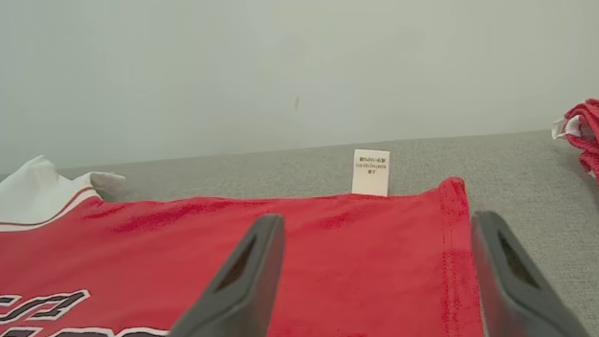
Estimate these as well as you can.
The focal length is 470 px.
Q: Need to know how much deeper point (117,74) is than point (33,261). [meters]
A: 0.332 meters.
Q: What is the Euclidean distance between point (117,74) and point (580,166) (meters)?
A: 0.569 meters.
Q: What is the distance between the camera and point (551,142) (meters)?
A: 0.394 meters.
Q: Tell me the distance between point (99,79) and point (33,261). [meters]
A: 0.390 meters.
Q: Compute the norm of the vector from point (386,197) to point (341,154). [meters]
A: 0.121 meters.
